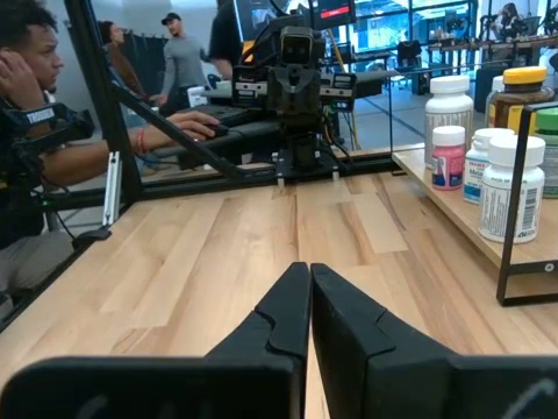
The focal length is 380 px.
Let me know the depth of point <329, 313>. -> Roughly 8.0 centimeters from the viewpoint.
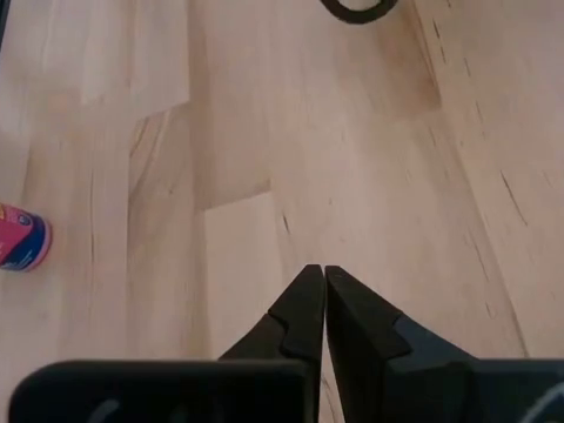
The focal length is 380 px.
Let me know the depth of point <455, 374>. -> Roughly 3.8 centimeters from the viewpoint.
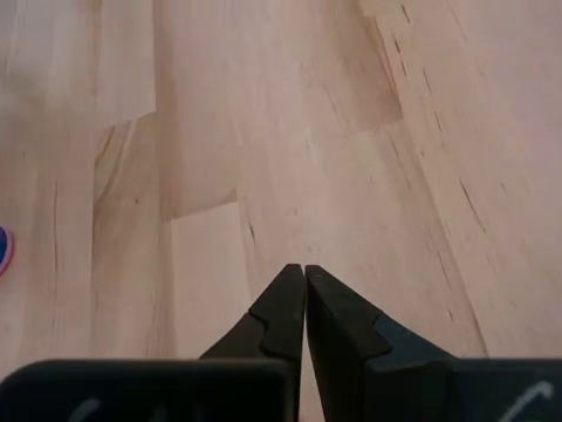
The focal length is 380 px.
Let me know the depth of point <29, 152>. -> Roughly 26.2 centimeters from the viewpoint.
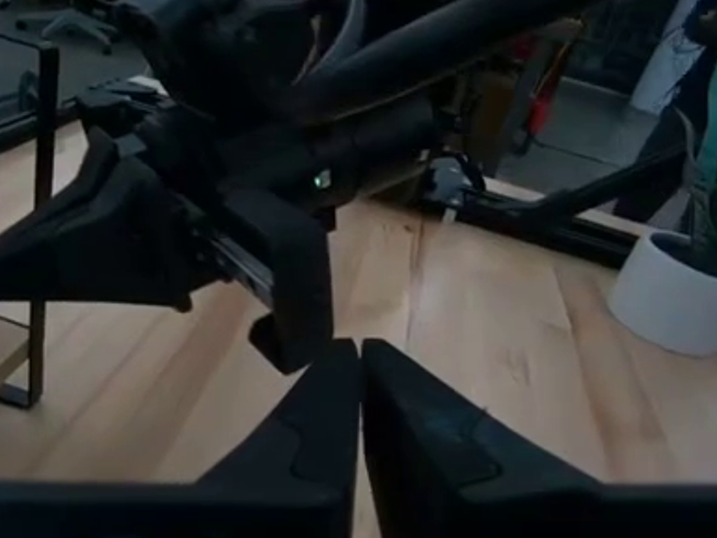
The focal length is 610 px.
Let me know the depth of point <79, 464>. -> Roughly 27.3 centimeters from the viewpoint.
